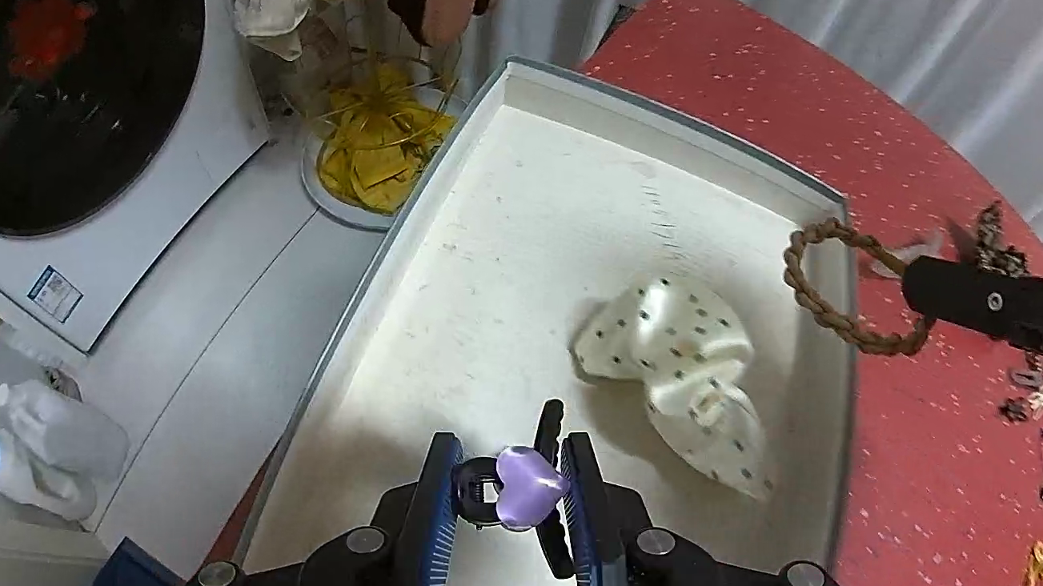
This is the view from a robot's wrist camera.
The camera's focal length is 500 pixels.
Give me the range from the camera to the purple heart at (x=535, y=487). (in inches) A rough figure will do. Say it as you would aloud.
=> Four inches.
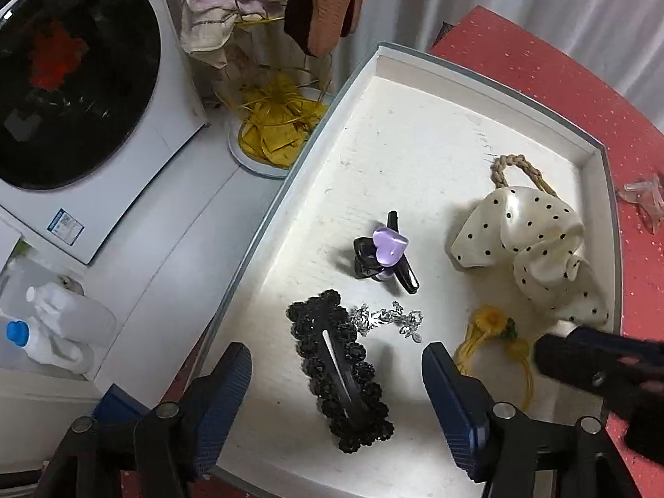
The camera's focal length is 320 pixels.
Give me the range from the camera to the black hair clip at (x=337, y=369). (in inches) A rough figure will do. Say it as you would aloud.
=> Six inches.
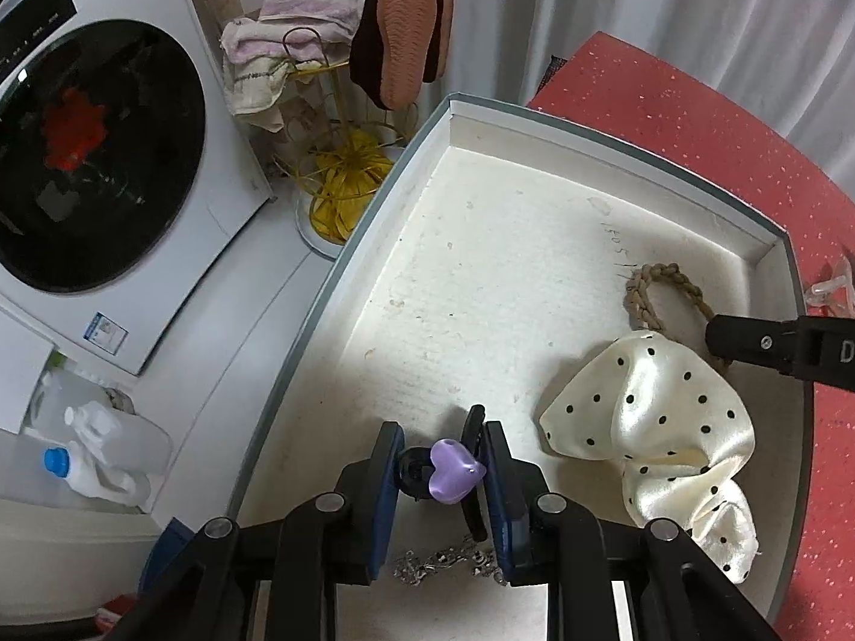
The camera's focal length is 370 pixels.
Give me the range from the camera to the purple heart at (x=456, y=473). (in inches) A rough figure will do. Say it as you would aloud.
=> Four inches.
